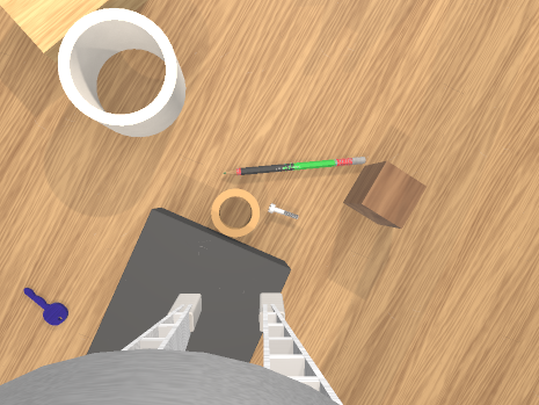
- forward gripper travel left to the pencil seen at <297, 166>: 18.5 cm
- the pencil seen at <297, 166> L/R of the gripper: right
- sideways and up-down gripper shift to the cube seen at <385, 194>: right by 12.7 cm / up by 2.8 cm
- fingertips to the block seen at <62, 9>: 28.9 cm
- sideways alignment to the roll of tape seen at <103, 44>: left by 12.9 cm
